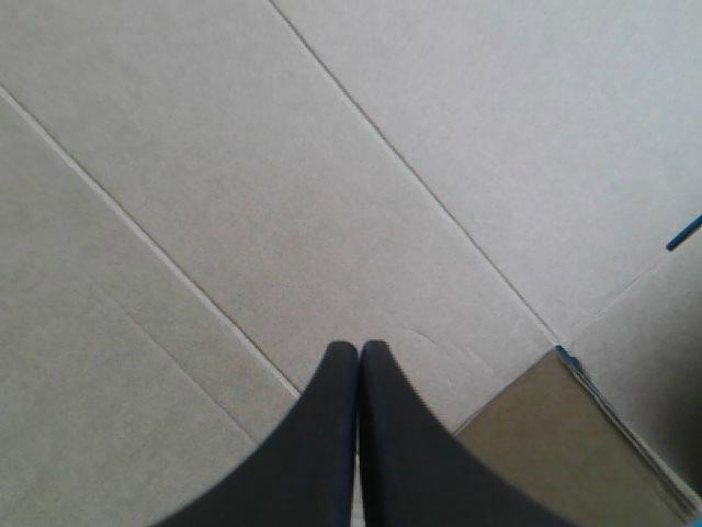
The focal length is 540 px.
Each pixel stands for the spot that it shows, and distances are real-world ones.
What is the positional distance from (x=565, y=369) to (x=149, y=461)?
18.0 cm

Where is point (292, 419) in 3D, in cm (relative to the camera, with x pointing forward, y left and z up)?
(8.6, 0.9, -2.9)

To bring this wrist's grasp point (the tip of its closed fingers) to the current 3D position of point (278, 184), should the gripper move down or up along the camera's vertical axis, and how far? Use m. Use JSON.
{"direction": "up", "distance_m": 0.054}

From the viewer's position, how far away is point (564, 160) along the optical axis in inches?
8.84

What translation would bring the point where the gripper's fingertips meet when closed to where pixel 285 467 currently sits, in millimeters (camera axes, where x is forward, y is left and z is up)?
(-50, 10, 2)

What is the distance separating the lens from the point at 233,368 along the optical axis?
0.758ft

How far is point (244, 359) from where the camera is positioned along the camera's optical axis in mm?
231

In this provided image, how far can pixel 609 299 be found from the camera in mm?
234

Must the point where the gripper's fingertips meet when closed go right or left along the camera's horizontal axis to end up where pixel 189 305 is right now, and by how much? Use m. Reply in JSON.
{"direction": "left", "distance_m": 0.068}

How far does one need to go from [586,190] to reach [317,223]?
0.113 metres

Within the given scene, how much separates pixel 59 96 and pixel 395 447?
19.8cm

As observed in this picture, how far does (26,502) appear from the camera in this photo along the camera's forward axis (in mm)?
234

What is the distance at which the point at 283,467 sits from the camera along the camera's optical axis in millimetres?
72

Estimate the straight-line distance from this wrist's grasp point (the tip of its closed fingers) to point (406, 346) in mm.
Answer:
114

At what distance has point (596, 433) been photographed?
198mm

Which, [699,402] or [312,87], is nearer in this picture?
[312,87]

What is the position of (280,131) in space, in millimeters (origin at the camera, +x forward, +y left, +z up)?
(218, 28, 43)

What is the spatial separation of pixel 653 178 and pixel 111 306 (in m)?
0.230

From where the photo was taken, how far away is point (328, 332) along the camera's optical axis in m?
0.231

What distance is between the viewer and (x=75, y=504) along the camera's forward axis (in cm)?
23.5

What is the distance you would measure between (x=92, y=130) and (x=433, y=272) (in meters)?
0.148

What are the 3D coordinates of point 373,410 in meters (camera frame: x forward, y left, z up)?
(0.090, -0.004, -0.028)

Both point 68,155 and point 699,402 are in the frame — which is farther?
point 699,402

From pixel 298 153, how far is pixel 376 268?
2.27 inches
